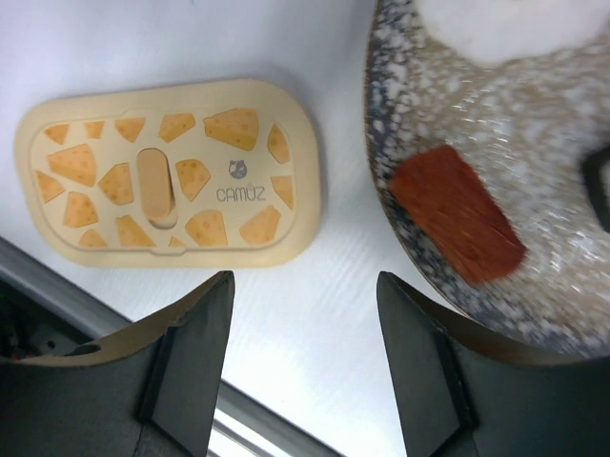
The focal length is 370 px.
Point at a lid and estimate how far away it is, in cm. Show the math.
Pixel: (193, 175)
Endpoints: (160, 89), (177, 265)
Size in the image = √((177 − 160)² + (265 − 89)²) = 177 px
Real size ≈ 10.0 cm
Depth = focal length × real size / size in the image = 370 × 10.0 / 177 = 20.9 cm
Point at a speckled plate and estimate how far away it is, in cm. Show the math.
Pixel: (524, 119)
Endpoints: (374, 178), (579, 178)
Size in the image = 579 − 374 = 205 px
Real size ≈ 9.6 cm
Depth = focal length × real size / size in the image = 370 × 9.6 / 205 = 17.3 cm
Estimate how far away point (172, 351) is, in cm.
8.3
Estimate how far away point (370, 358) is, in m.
0.229
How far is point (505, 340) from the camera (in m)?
0.082
